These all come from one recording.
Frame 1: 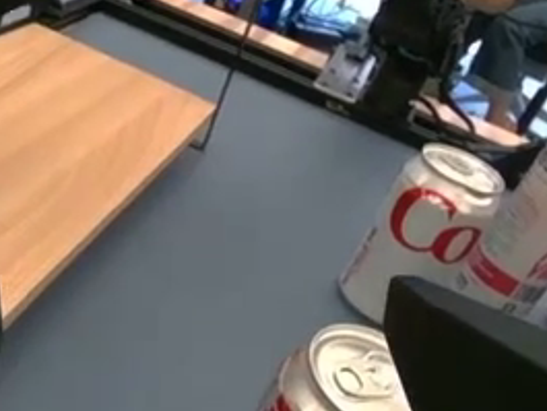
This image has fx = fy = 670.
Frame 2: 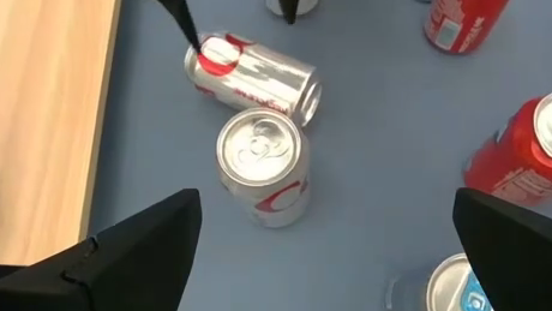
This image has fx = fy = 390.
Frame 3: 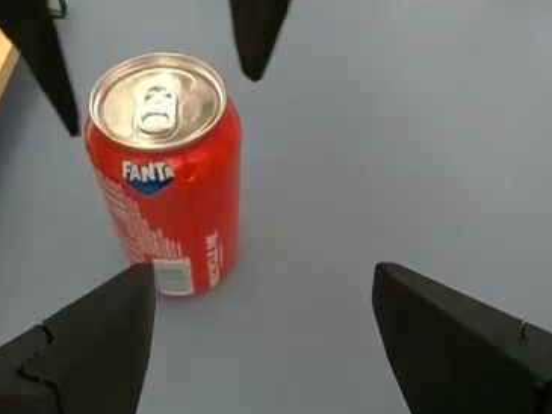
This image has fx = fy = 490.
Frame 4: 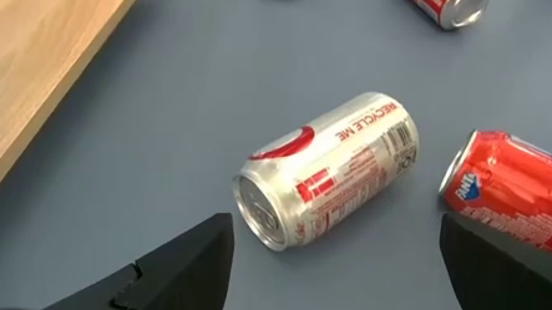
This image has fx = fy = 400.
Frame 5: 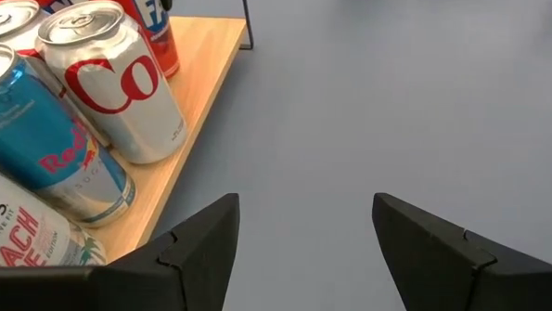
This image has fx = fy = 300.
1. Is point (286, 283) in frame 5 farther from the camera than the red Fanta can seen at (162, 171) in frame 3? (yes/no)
yes
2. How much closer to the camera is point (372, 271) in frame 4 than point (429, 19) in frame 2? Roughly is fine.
0.14 m
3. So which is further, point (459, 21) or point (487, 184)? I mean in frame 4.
point (459, 21)
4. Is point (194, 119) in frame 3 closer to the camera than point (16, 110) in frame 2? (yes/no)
yes
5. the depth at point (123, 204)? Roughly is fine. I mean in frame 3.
around 0.19 m
